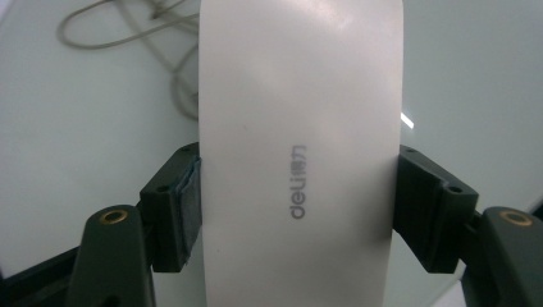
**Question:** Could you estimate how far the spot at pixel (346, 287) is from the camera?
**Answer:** 9.3cm

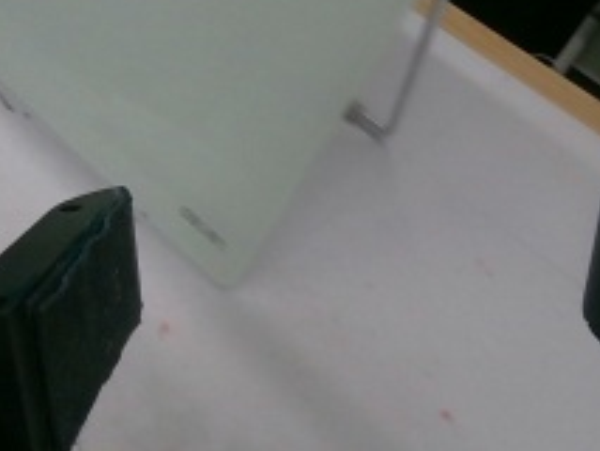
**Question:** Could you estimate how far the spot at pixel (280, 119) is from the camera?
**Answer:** 19.7cm

